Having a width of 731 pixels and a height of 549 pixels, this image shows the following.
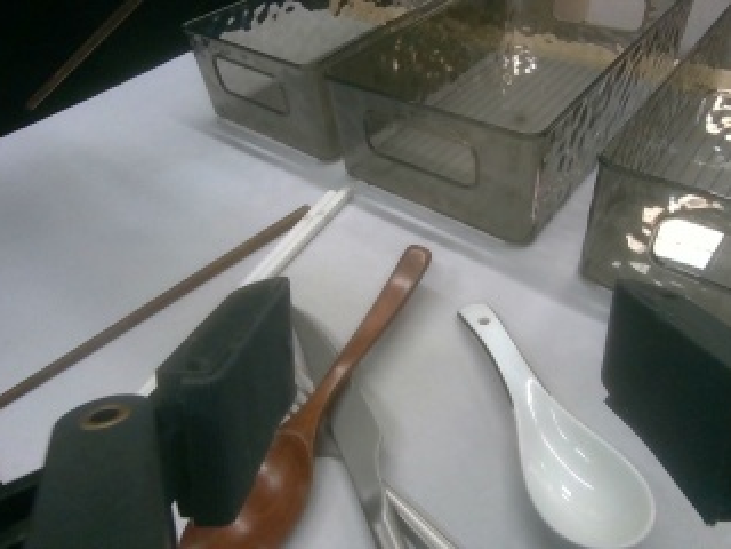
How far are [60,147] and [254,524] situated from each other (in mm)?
408

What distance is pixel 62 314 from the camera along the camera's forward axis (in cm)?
31.4

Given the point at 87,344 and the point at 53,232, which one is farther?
the point at 53,232

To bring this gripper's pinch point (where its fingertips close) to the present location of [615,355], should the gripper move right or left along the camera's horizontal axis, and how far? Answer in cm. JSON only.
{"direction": "right", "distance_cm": 2.9}

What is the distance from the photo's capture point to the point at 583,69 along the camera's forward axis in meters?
0.43

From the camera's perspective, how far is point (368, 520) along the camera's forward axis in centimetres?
19.6

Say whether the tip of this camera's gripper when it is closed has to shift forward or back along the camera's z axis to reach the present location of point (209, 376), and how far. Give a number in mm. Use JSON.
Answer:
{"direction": "back", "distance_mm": 44}

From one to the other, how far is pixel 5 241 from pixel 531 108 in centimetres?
40.9

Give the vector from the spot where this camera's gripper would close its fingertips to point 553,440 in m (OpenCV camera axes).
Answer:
(0.061, 0.062, 0.089)

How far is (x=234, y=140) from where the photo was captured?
0.43 m

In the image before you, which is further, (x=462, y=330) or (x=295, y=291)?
(x=295, y=291)

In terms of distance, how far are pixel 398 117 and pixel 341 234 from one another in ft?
0.27

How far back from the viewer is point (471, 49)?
44.1 centimetres

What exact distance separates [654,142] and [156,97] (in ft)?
1.47

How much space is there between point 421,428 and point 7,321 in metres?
0.26

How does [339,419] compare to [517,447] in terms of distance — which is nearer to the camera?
[517,447]

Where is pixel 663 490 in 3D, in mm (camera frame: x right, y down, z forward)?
(120, 87, 190)

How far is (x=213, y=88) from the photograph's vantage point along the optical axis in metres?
0.43

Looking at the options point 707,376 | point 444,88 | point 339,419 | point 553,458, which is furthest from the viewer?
point 444,88

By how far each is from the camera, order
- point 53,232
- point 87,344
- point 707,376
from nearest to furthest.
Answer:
point 707,376 < point 87,344 < point 53,232

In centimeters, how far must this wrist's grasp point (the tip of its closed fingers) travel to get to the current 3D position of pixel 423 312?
16.3

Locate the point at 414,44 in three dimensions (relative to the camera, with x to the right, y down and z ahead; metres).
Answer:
(0.039, -0.178, 0.382)

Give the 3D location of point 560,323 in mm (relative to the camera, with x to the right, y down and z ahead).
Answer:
(102, 26, 253)

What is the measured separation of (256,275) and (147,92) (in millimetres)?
313

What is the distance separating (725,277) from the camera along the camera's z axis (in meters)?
0.25

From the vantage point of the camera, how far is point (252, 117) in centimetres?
41.6

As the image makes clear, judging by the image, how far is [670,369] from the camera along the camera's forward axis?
75mm
